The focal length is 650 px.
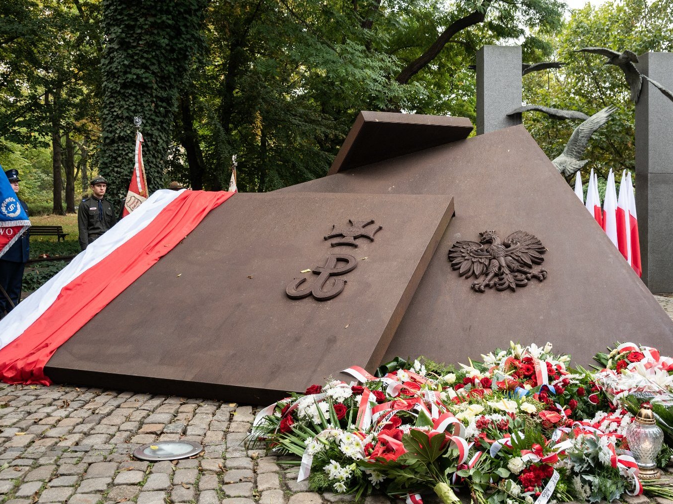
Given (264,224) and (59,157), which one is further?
(59,157)

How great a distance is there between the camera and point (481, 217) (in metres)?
5.10

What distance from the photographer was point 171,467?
3049 mm

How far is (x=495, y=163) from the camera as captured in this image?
5.68 meters

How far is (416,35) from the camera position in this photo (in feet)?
61.4

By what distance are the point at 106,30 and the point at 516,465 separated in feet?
36.4

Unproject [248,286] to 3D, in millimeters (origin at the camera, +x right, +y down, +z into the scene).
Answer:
(-630, 250, 4711)

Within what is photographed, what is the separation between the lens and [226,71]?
669 inches

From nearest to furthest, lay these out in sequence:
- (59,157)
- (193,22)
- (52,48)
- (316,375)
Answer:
(316,375) < (193,22) < (52,48) < (59,157)

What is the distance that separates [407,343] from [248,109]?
13.3 m

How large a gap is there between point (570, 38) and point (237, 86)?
12.5m

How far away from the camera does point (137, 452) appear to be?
10.6ft

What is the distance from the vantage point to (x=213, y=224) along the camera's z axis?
5.80 metres

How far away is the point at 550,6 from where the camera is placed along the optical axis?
54.7ft

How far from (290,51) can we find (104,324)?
11142mm

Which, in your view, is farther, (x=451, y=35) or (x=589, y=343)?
(x=451, y=35)

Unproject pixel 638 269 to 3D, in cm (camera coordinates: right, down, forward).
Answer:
(460, 26, 961)

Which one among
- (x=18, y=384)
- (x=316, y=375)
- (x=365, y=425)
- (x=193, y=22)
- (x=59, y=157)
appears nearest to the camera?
(x=365, y=425)

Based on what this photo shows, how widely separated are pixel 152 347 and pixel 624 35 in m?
22.0

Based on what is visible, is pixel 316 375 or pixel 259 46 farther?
pixel 259 46

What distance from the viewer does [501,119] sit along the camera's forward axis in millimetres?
10643

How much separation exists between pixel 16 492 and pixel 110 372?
4.91 feet

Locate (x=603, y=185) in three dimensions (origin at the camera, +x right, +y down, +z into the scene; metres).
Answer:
(8.56, -2.14, 20.30)
